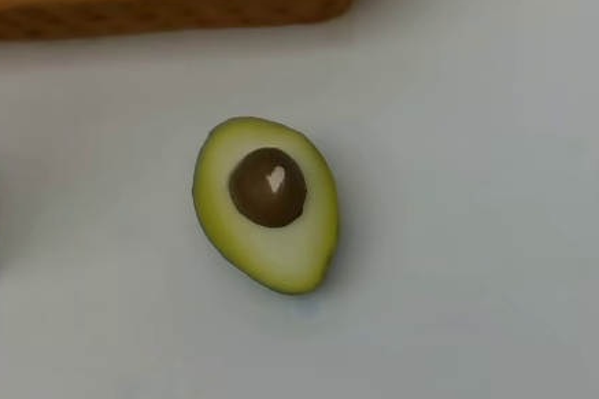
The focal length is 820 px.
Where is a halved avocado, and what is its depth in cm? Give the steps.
Position in the image: (266, 202)
Edges: (196, 166), (337, 236)
Size in pixels = √((337 − 196)² + (236 − 166)²) = 157 px
Actual size ≈ 7.4 cm
Depth = focal length × actual size ÷ size in pixels = 820 × 7.4 ÷ 157 = 38.6 cm
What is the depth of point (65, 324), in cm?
40.1
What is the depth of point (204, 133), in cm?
44.7
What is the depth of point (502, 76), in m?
0.451
